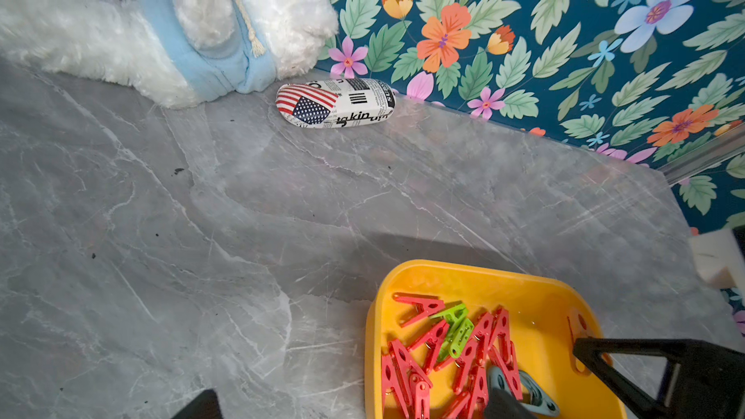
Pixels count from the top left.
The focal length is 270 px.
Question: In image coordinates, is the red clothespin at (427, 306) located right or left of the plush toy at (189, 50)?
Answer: right

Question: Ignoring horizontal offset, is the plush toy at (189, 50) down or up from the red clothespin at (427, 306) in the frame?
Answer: up

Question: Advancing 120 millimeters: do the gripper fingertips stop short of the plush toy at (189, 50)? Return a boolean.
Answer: true

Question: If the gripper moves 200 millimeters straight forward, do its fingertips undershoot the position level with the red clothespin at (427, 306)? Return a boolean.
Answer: false

